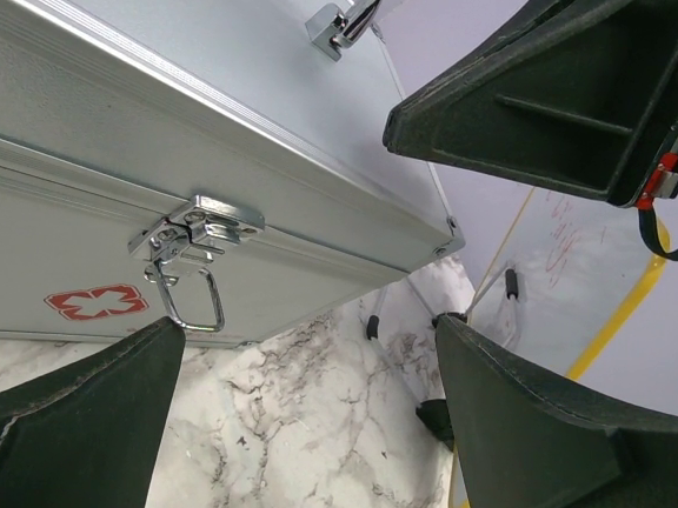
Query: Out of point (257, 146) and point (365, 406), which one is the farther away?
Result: point (365, 406)
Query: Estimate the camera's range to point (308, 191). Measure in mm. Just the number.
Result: 158
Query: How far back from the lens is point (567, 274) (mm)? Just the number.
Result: 343
